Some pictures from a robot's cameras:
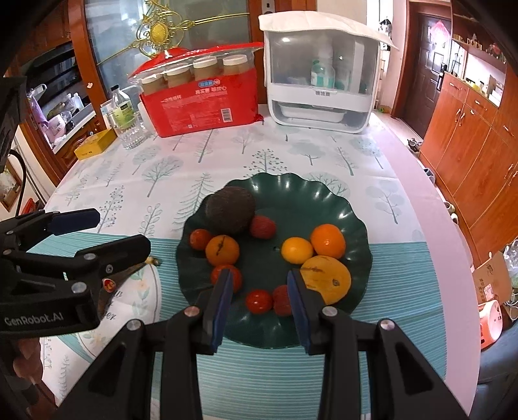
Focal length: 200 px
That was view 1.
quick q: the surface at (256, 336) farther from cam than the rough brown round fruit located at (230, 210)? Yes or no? No
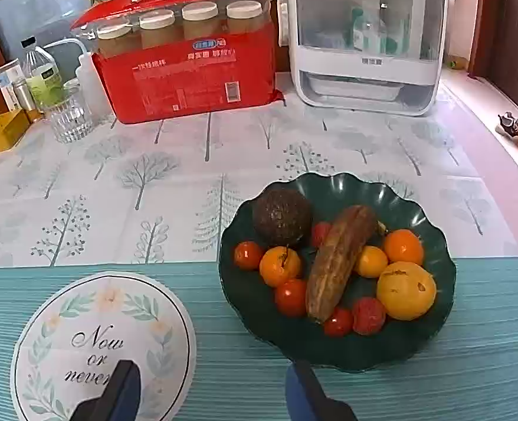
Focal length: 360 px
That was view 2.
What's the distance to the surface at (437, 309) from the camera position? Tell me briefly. 297 mm or so.
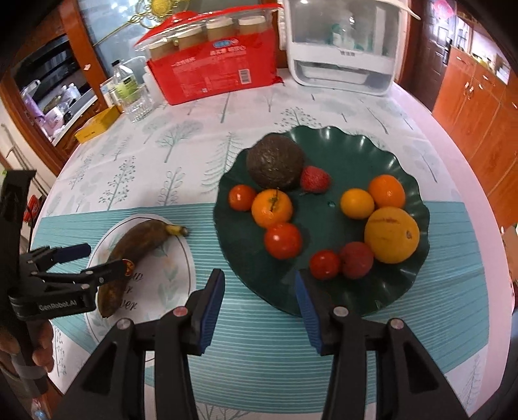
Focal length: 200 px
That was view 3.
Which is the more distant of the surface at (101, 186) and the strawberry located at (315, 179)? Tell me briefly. Looks like the surface at (101, 186).
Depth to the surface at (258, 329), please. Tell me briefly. The depth is 162 mm.
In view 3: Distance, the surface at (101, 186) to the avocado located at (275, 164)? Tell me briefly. Just about 350 mm.
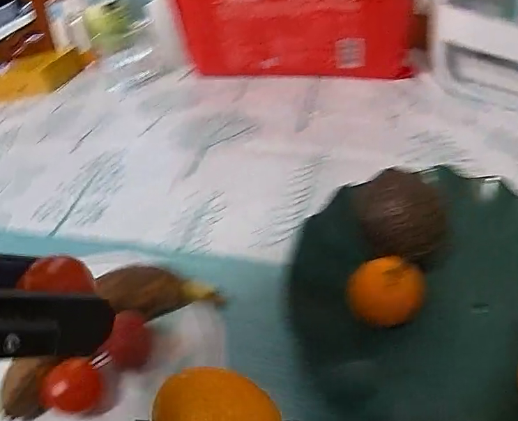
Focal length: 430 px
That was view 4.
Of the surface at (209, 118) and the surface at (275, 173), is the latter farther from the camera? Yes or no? No
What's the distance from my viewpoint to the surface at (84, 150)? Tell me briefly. Estimated at 453 mm.
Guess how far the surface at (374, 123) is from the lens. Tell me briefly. 431 mm or so.
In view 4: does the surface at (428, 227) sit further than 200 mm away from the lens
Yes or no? Yes
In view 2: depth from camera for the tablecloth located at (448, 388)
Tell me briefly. 264 mm, roughly.
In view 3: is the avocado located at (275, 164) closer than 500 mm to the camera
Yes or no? Yes
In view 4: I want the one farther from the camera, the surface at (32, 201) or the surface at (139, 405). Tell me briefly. The surface at (32, 201) is the more distant one.
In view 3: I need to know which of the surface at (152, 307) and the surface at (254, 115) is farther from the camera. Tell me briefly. That's the surface at (254, 115).
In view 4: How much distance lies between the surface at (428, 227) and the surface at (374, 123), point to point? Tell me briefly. 217 mm or so.
